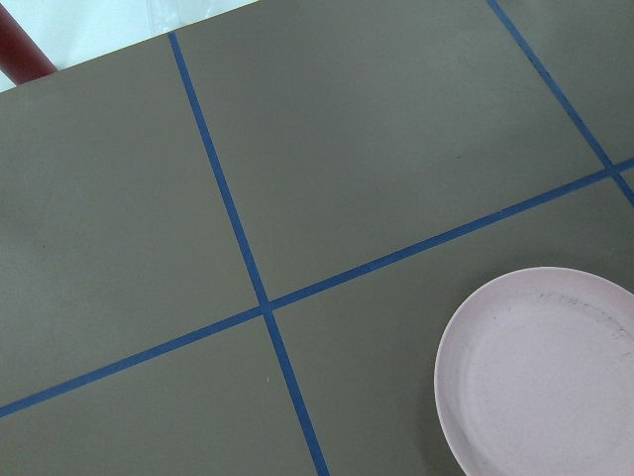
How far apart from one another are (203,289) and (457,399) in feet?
0.921

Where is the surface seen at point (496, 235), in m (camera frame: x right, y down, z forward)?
(0.193, -0.005, 0.493)

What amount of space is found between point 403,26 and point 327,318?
1.294 feet

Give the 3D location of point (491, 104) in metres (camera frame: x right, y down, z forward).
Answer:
(0.209, -0.161, 0.548)

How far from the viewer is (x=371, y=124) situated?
552 mm

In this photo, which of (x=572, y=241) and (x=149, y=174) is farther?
(x=149, y=174)

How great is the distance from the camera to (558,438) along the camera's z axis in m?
0.417

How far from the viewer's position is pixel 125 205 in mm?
542

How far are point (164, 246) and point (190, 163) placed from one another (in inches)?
4.23

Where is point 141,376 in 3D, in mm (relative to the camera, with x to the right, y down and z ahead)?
(-181, 140, 472)

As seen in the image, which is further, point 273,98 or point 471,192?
point 273,98

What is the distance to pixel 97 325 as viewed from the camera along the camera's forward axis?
495mm

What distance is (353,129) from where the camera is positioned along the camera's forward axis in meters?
0.552

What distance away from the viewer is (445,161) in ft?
1.732

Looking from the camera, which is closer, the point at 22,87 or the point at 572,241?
the point at 572,241

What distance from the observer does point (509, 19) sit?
0.590m

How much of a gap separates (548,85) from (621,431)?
0.385 m

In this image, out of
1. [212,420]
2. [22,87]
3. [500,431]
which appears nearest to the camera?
[500,431]

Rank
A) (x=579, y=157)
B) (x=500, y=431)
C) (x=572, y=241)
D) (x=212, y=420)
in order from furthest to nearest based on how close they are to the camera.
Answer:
(x=579, y=157)
(x=572, y=241)
(x=212, y=420)
(x=500, y=431)

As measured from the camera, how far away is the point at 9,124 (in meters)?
0.598

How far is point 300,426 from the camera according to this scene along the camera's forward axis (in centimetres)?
44.4

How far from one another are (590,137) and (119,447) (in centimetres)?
60.4

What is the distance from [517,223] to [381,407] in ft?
0.792
